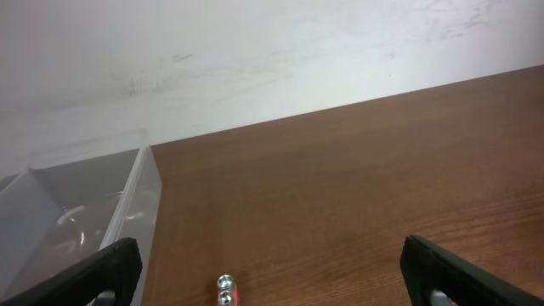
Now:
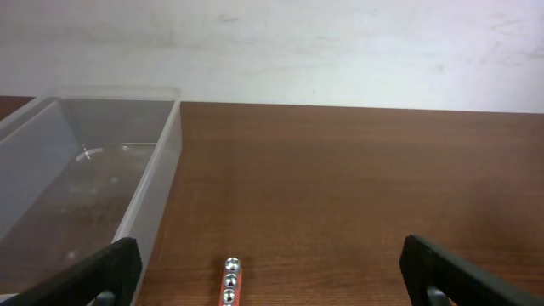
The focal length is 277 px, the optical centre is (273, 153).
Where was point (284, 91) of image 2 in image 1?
[252, 111]
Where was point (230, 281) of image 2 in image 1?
[225, 299]
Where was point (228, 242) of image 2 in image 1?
[220, 263]
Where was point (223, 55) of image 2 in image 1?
[186, 91]
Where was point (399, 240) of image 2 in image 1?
[390, 220]
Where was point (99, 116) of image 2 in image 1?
[74, 175]
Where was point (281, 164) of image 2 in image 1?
[262, 177]
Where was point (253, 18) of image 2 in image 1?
[205, 50]
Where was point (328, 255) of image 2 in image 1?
[322, 250]
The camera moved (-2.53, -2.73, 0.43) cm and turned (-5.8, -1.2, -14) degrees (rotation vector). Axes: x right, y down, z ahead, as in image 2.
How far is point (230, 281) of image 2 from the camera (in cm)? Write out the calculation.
Same point in image 1: (225, 299)
Lens distortion: small
Corrected for the turn = (225, 299) rotated by (5.8, 1.2, 14) degrees = (204, 250)
Disparity in y = 250 − 281 = -31 px
Pixels from centre = 250 − 153 = 97 px
Depth = (focal length × move down − pixels from centre × move ahead) ÷ disparity = (277 × (-2.73) − 97 × 0.43) ÷ (-31) = (-756.21 − 41.71) ÷ (-31) = -797.92 ÷ (-31) = 25.7 cm
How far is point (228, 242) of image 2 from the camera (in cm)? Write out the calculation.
Same point in image 1: (220, 263)
Lens distortion: small
Corrected for the turn = (220, 263) rotated by (5.8, 1.2, 14) degrees = (207, 217)
Disparity in y = 217 − 242 = -25 px
Pixels from centre = 217 − 153 = 64 px
Depth = (focal length × move down − pixels from centre × move ahead) ÷ disparity = (277 × (-2.73) − 64 × 0.43) ÷ (-25) = (-756.21 − 27.52) ÷ (-25) = -783.73 ÷ (-25) = 31.3 cm
